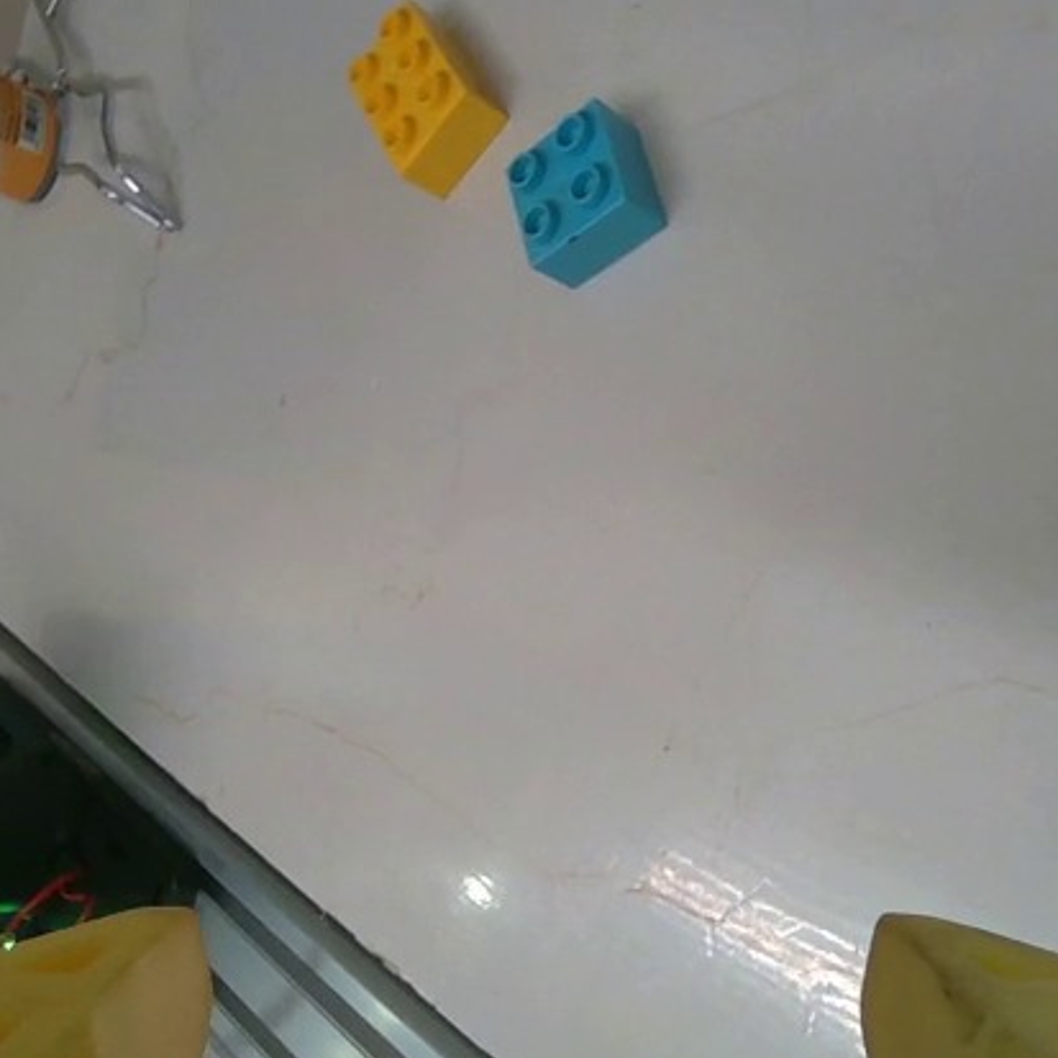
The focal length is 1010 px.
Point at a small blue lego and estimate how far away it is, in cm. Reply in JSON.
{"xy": [582, 190], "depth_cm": 25.0}
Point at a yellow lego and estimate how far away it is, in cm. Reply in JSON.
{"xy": [416, 90], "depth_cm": 29.2}
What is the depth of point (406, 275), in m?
0.319
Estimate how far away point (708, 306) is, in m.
0.246
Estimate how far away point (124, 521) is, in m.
0.422
